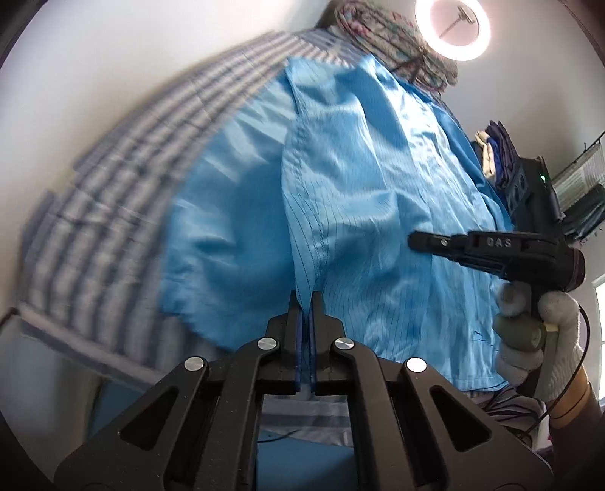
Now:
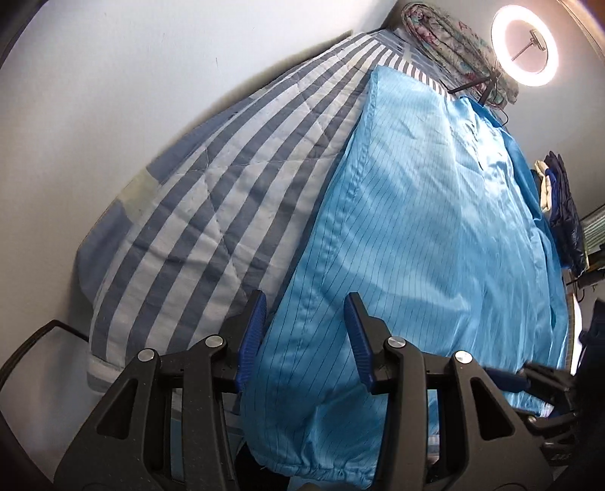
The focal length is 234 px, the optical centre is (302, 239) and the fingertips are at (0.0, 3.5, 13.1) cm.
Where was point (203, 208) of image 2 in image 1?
[102, 185]
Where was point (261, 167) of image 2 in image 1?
[151, 152]
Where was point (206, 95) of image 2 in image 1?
[118, 102]
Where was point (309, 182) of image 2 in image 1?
[184, 157]
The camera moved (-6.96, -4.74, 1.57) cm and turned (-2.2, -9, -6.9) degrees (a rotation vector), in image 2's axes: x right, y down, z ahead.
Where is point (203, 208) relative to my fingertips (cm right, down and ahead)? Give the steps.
Same point in image 1: (102, 185)
Lens distortion: too large to triangulate
Depth by eye ≈ 13.9 cm
Right of the camera ≈ -6.3 cm
Down from the camera ≈ -2.0 cm
From the fingertips = (right, down, depth) - fingertips = (-6.3, -2.0, 13.9) - (0.0, 3.5, 13.1) = (-6.3, -5.5, 0.8) cm
Would the fingertips close on that exact spot? no
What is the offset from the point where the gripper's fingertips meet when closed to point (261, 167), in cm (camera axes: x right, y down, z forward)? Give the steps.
Same point in image 1: (151, 152)
Lens distortion: too large to triangulate
Depth by eye ≈ 16.6 cm
Right of the camera ≈ -3.0 cm
Down from the camera ≈ -5.4 cm
From the fingertips = (right, down, depth) - fingertips = (-3.0, -5.4, 16.6) - (0.0, 3.5, 13.1) = (-3.0, -8.9, 3.5) cm
Would the fingertips close on that exact spot? no
